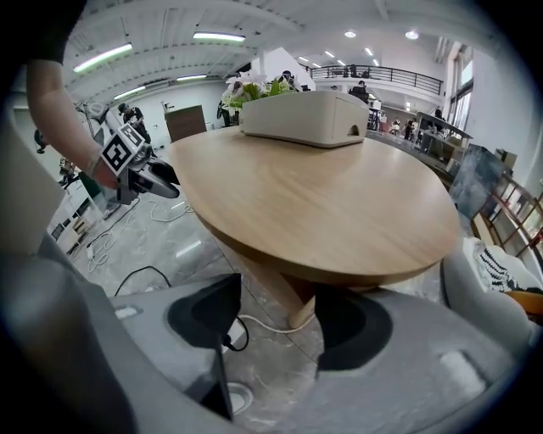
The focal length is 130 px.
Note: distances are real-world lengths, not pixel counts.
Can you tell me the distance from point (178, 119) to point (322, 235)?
200.2 centimetres

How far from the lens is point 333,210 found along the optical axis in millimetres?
74

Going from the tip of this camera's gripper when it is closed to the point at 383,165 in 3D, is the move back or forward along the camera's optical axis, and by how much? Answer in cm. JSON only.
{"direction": "forward", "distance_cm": 3.1}

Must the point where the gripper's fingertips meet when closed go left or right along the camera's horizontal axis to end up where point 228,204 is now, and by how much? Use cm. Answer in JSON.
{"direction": "left", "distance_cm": 2.4}

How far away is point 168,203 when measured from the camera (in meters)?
0.91

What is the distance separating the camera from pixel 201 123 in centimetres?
136.1

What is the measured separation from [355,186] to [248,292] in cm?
49.7

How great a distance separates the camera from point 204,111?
4.33m

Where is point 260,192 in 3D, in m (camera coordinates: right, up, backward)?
(-0.010, 0.015, -0.092)

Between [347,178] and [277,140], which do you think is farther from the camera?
[277,140]

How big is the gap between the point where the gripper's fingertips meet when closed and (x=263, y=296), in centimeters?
40.9

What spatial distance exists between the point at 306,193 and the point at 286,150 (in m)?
0.12

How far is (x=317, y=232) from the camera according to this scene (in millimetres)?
62

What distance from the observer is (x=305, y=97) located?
0.15 meters

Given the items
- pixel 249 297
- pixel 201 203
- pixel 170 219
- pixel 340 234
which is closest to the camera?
pixel 340 234

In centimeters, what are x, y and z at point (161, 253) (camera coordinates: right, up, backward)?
(-62.1, -22.4, -55.2)

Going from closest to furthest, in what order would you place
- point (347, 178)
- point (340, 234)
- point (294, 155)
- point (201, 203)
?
point (340, 234) → point (201, 203) → point (347, 178) → point (294, 155)

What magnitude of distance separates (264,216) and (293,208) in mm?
18

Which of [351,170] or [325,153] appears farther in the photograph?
[325,153]

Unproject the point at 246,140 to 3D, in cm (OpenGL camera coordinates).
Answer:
(-6.4, 16.4, -26.3)

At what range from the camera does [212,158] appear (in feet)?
0.56

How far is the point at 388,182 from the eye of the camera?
10.1 cm

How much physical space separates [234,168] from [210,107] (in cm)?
683.1

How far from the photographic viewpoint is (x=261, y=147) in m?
0.20

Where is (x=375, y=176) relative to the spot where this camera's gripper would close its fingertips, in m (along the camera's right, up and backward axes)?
(0.110, 0.090, -0.004)

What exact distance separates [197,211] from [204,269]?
1.829 feet
